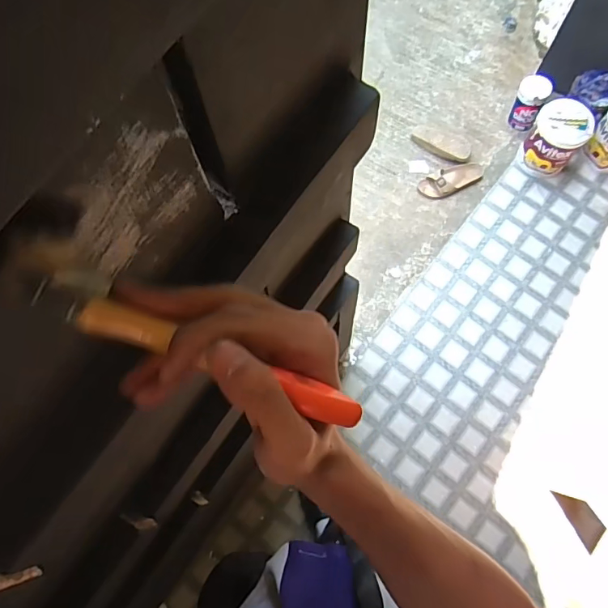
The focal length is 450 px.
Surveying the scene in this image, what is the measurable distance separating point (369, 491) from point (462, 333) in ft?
4.512

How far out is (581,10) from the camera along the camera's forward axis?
1.547 meters

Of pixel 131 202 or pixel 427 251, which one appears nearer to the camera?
pixel 131 202

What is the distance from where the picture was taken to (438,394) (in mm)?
1466

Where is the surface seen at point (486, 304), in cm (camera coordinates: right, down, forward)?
(64.1, 0.2, 157.0)

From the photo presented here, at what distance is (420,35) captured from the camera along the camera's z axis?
2.025m

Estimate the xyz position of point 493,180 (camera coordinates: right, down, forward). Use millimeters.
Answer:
(727, -470, 1742)

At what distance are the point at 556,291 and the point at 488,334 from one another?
309mm

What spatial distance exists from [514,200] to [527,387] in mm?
698

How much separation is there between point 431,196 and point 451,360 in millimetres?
635

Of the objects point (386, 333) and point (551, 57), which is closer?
point (386, 333)

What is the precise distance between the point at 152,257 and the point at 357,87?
0.851ft

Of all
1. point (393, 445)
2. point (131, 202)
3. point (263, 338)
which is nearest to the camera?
point (263, 338)

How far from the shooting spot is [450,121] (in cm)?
184.0

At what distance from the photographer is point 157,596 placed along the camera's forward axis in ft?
4.076

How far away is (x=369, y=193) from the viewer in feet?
5.749

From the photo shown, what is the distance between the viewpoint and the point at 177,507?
0.842 meters

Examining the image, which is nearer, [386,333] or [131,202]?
[131,202]

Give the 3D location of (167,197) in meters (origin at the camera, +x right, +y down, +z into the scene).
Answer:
(-0.094, -0.073, 0.323)

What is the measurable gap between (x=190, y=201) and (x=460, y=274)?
4.644 ft

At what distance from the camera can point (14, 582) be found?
35.9cm

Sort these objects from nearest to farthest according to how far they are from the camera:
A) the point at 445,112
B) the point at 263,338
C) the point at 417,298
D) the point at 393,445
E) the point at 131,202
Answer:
the point at 263,338
the point at 131,202
the point at 393,445
the point at 417,298
the point at 445,112

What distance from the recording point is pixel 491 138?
1.795 metres
